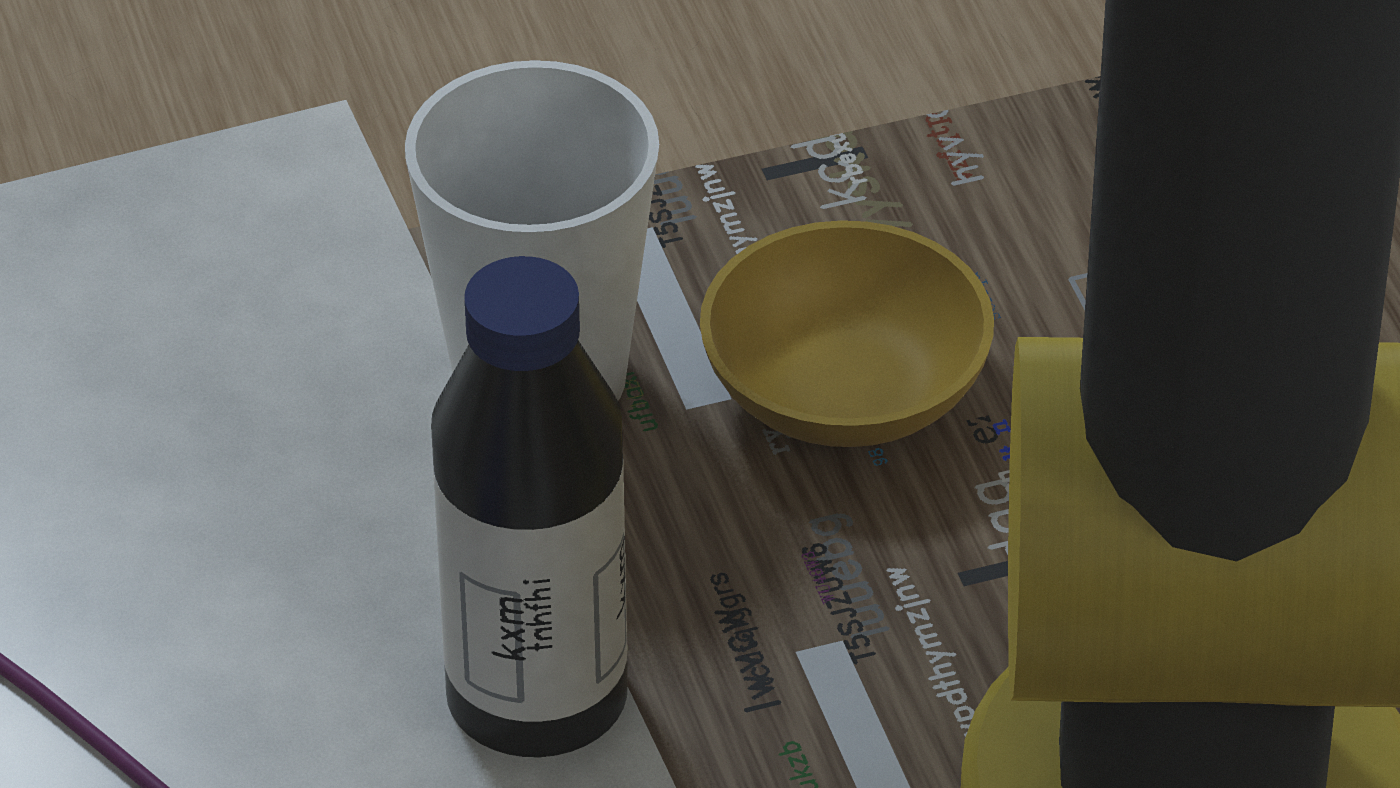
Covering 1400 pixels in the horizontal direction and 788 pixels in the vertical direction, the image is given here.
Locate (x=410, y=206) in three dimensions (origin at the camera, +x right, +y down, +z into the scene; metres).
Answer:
(-0.137, -0.089, 2.668)

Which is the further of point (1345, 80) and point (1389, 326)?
point (1389, 326)

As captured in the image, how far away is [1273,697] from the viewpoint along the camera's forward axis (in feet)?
4.695

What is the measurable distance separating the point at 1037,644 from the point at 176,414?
34.6 centimetres

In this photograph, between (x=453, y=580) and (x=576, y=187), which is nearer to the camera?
(x=453, y=580)

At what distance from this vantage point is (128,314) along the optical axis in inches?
66.42

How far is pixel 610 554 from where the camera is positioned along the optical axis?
1521 millimetres

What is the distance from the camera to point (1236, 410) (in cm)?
136.0

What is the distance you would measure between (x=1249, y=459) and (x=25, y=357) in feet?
1.481

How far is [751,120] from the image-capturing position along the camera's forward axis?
2.710 metres

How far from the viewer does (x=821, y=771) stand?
156.0 cm

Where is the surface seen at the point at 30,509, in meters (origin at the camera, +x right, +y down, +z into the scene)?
(-0.194, 0.034, 1.630)

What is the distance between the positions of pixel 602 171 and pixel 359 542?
0.426 ft

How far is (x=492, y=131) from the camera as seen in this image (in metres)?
1.635

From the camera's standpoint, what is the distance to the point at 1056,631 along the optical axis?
1.412 metres

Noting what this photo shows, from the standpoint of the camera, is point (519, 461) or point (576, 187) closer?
point (519, 461)

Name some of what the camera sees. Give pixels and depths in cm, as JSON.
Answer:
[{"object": "bowl", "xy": [846, 331], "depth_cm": 167.8}]

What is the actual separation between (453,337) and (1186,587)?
30.6 cm
